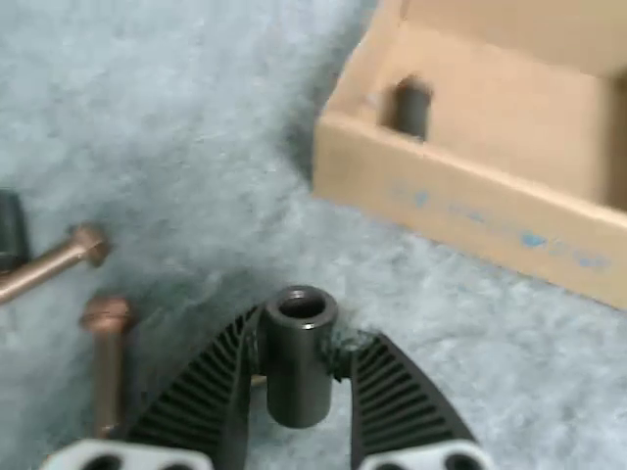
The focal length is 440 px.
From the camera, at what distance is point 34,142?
20.7 centimetres

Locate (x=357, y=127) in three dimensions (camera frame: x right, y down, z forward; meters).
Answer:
(0.012, -0.039, 0.159)

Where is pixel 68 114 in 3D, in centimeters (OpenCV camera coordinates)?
(-12.6, -6.0, 21.7)

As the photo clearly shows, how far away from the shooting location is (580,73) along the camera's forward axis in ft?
0.863

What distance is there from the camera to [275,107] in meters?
0.231

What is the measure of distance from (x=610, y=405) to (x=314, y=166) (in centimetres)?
14.7

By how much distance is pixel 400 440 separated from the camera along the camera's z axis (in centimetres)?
8.1

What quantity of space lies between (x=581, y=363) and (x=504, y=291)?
39mm

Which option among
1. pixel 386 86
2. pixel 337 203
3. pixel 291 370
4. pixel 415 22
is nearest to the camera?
pixel 291 370

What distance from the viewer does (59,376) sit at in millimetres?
159

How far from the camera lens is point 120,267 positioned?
18.1 centimetres

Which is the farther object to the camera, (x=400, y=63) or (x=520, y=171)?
(x=400, y=63)

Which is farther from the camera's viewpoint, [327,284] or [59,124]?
[59,124]

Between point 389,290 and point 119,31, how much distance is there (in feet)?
0.691

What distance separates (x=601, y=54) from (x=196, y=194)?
9.27 inches

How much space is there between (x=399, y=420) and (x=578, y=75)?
25.9 centimetres

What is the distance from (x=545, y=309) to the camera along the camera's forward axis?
0.184 metres

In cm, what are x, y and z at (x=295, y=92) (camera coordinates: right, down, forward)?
(-1.6, -7.7, 23.7)

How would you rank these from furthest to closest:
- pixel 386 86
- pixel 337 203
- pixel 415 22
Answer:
pixel 415 22
pixel 386 86
pixel 337 203

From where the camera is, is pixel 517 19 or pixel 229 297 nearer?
pixel 229 297

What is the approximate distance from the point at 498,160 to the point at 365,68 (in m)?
0.080

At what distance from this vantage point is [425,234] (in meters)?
0.194

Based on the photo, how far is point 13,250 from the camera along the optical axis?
168 millimetres
